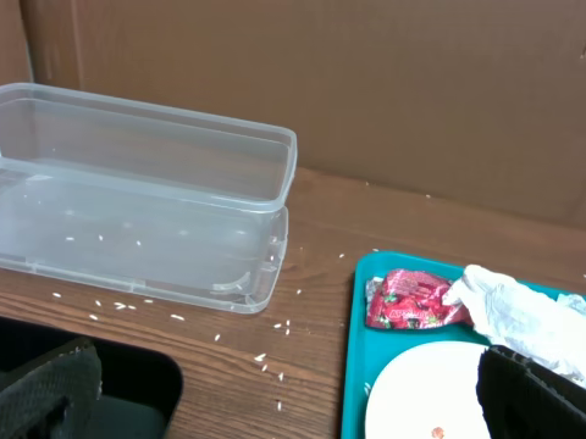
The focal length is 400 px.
> What's the camera's distance to the teal tray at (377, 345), in inches? Roughly is fine. Digits only.
13
> Would a 3in advance of the TCP along its approach vector fall short of the red snack wrapper? True or false?
True.
> State the lateral offset of the red snack wrapper with respect to the gripper tips. [inches] Roughly is fine.
right 4
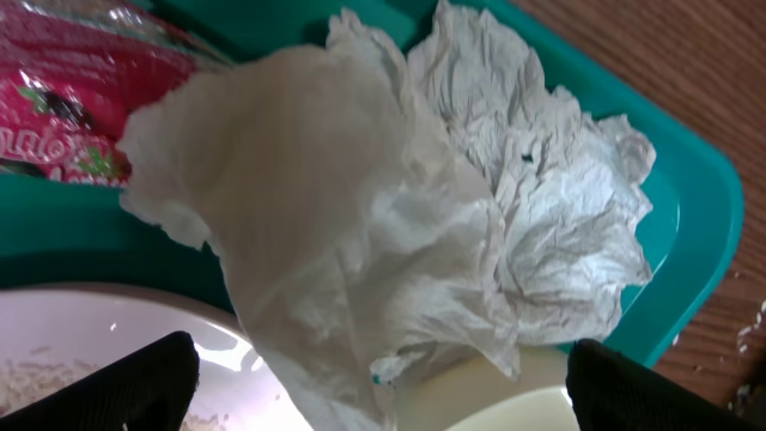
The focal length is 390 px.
> What's the camera's distance to the red snack wrapper, in inches? Roughly is fine. Digits only.
4
> Would a 0.9in advance of the TCP along its approach vector fall short of the teal tray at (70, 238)? True or false?
True.
> State the lateral offset of the red snack wrapper with respect to the gripper tips. [inches] Roughly is fine.
left 3
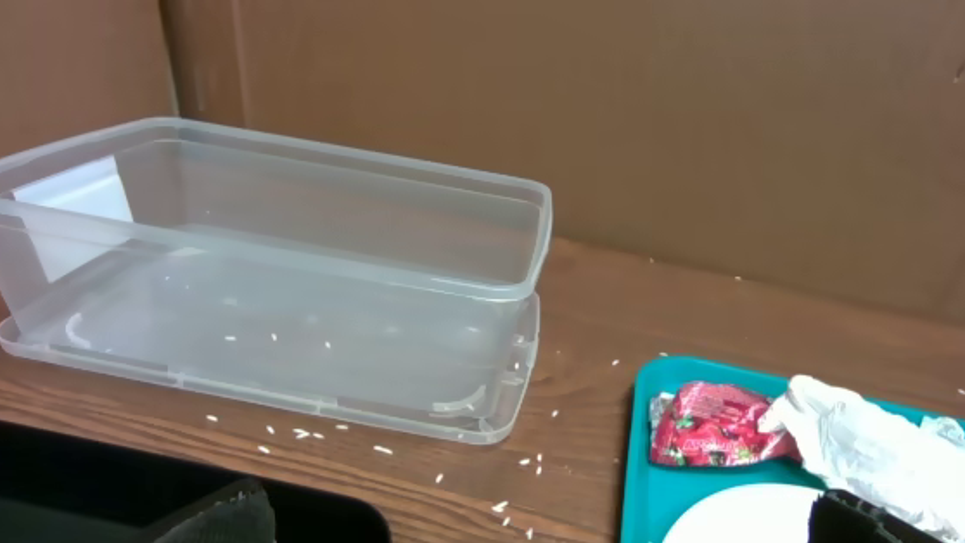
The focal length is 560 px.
> What's the camera's distance to the red snack wrapper, in inches? Roughly is fine. Digits only.
13
> Would a 2.8in advance of the TCP along its approach vector fall short of the teal tray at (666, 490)? True or false?
True.
> State the lateral offset of the red snack wrapper with respect to the gripper tips. [inches] Roughly is fine.
right 4
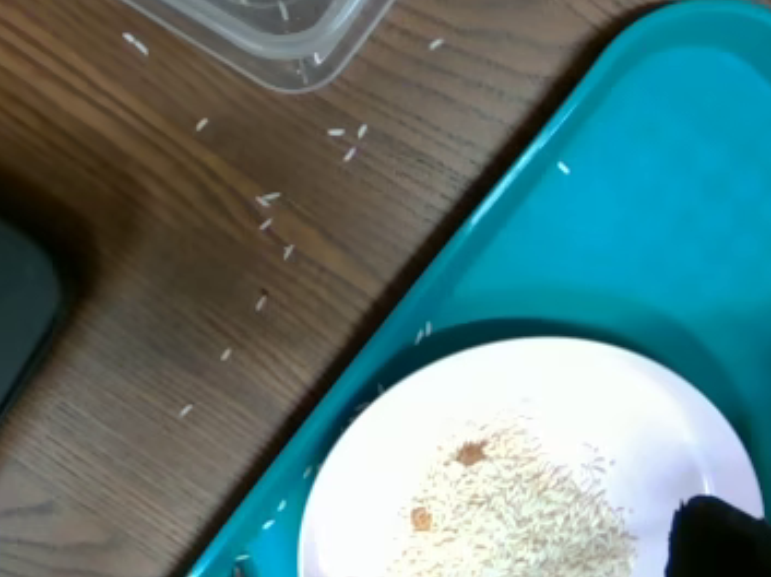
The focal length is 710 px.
> What's the camera's distance to the teal tray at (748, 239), in inches? Roughly is fine. Digits only.
11
> State the lateral offset of the teal tray with respect to the gripper tips. [inches] Roughly is fine.
right 6
